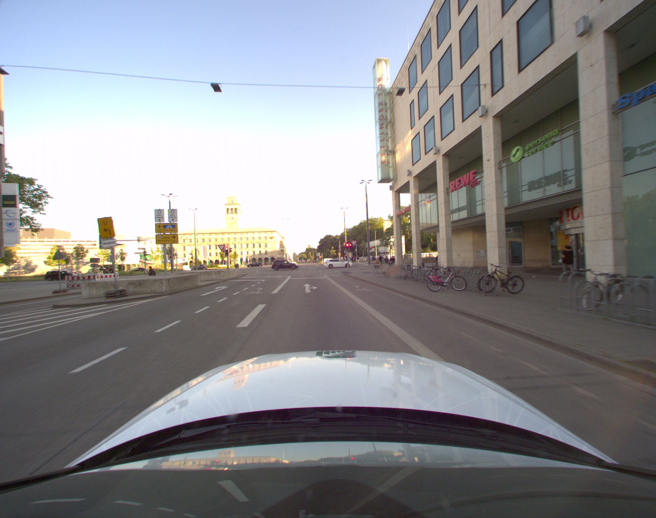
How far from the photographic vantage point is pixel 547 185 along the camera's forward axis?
46.7 ft

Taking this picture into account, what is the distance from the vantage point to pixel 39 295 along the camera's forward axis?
53.8ft

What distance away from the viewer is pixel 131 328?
5851 mm

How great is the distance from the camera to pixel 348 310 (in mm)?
7354

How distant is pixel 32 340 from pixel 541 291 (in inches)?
583

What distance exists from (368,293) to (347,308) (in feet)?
12.0

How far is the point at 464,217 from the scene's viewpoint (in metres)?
21.7

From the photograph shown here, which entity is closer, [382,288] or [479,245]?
[382,288]

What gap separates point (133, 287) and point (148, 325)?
763 cm

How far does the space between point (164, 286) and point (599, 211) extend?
18.5 meters

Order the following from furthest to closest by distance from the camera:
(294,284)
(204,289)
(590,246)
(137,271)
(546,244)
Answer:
(137,271), (546,244), (294,284), (204,289), (590,246)

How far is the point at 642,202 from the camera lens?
10244 millimetres

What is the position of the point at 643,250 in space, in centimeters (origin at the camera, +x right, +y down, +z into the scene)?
(1304, -30, 1031)

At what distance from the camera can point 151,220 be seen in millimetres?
16945

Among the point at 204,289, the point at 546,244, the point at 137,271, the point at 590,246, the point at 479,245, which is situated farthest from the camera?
the point at 137,271

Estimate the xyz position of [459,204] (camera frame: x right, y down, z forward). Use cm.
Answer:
(1152, -475, 2222)

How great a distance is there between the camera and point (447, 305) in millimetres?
7254

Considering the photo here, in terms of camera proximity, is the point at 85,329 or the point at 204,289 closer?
the point at 85,329

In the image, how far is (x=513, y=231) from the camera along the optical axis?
22.7 metres

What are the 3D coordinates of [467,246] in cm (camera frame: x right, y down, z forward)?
(1413, -109, 2576)

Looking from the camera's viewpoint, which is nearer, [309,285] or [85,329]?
[85,329]

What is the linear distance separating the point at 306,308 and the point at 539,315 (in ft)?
19.7

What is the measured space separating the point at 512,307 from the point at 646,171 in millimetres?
9925
